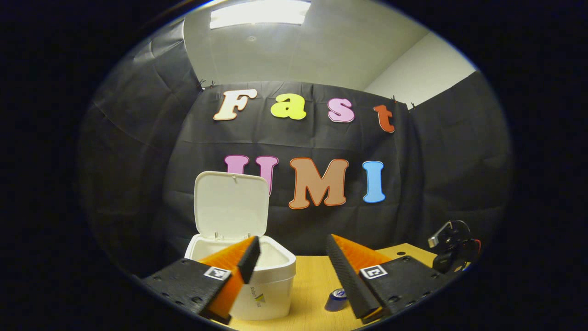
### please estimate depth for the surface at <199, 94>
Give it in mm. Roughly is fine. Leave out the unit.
799

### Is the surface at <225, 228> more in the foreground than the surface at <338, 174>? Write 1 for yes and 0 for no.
1

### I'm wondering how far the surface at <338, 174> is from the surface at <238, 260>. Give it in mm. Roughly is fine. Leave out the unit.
706

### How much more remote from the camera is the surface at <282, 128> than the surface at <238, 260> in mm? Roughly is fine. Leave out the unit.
696

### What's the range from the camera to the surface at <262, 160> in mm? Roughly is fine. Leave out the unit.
716

